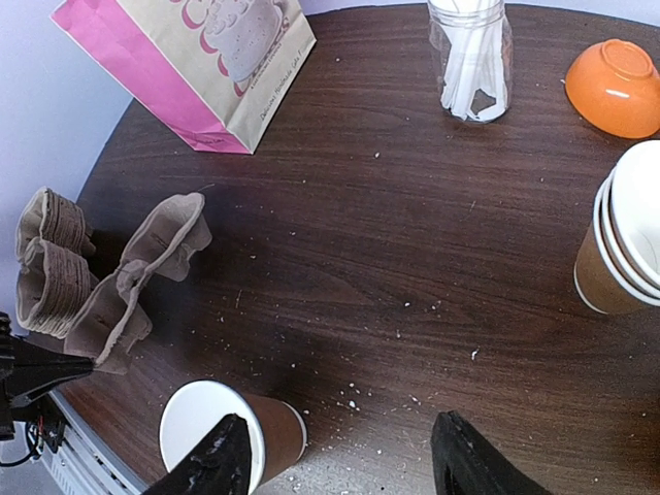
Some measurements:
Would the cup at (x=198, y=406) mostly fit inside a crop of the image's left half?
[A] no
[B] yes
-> B
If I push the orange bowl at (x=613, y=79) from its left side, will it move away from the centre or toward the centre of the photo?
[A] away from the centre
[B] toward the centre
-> A
